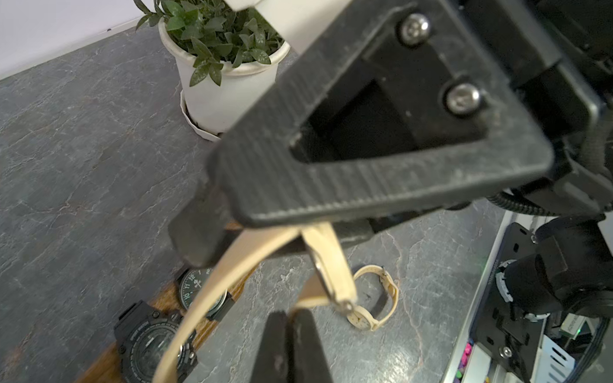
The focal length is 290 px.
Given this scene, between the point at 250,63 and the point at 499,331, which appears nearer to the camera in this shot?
the point at 250,63

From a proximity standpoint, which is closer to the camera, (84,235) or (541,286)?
(84,235)

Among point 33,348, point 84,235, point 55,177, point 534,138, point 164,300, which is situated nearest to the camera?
point 534,138

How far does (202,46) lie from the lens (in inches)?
10.75

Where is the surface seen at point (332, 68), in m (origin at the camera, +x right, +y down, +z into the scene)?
(0.006, -0.027, 0.066)

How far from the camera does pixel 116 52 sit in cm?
47.5

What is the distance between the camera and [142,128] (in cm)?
41.6

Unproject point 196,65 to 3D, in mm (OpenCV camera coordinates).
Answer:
(-118, -126, 291)

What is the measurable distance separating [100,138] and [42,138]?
0.245 feet

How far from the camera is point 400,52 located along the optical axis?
7.2cm

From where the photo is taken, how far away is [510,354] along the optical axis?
1.234 feet

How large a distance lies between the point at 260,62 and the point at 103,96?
296 mm

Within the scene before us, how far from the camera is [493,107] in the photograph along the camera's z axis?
0.229 ft

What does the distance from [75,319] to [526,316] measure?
517mm

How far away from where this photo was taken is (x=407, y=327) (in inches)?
14.79

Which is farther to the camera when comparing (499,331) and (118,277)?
(499,331)

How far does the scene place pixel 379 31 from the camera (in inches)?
2.78

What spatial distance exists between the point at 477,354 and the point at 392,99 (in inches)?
16.06

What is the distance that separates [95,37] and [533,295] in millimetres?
755

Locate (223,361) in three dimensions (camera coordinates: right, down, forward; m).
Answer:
(-0.088, 0.164, 0.313)

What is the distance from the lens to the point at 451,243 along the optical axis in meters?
0.446

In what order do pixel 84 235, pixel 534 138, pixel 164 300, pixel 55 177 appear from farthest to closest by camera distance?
1. pixel 55 177
2. pixel 84 235
3. pixel 164 300
4. pixel 534 138
